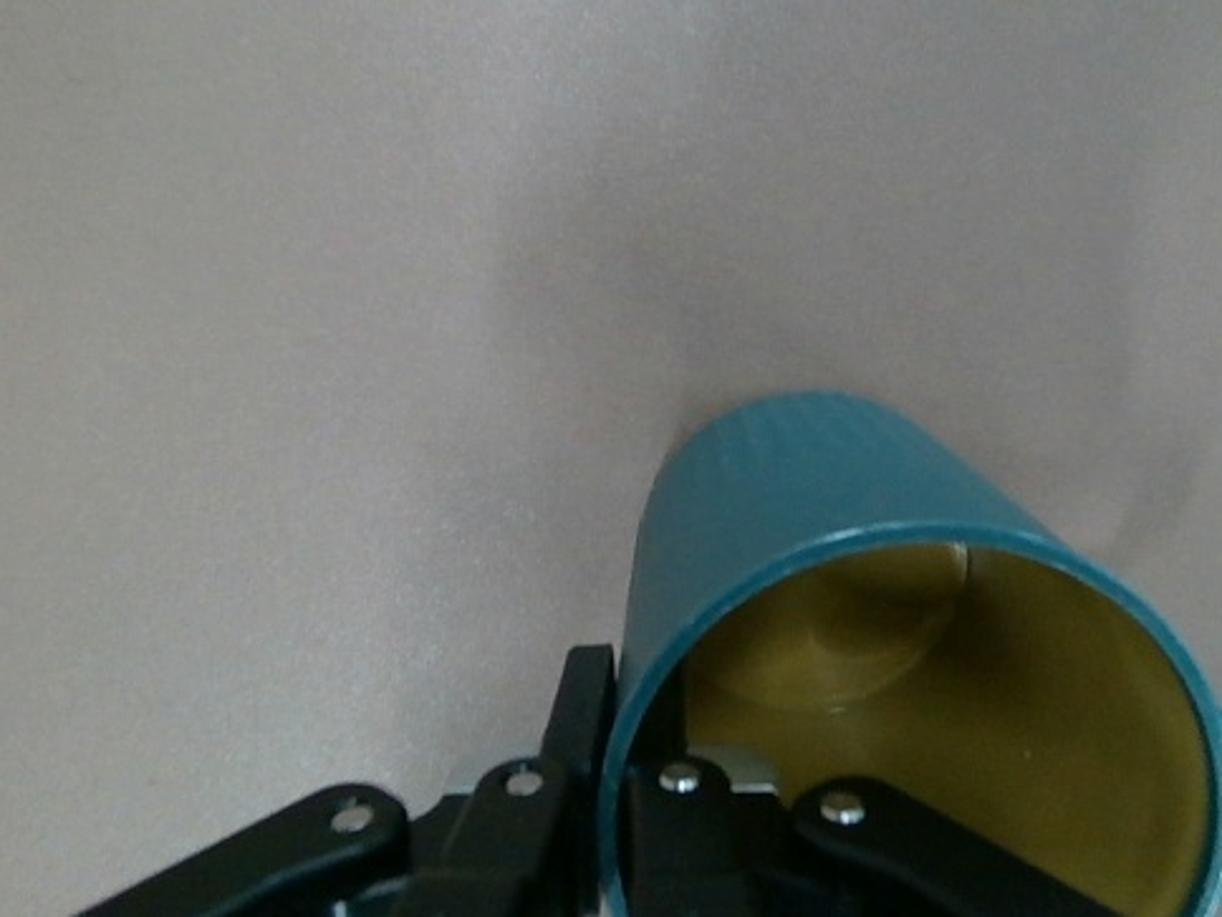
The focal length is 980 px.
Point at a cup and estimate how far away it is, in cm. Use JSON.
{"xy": [849, 607], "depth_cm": 21.4}
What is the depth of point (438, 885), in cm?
9.2
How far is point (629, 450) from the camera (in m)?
0.212
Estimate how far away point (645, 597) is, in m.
0.151
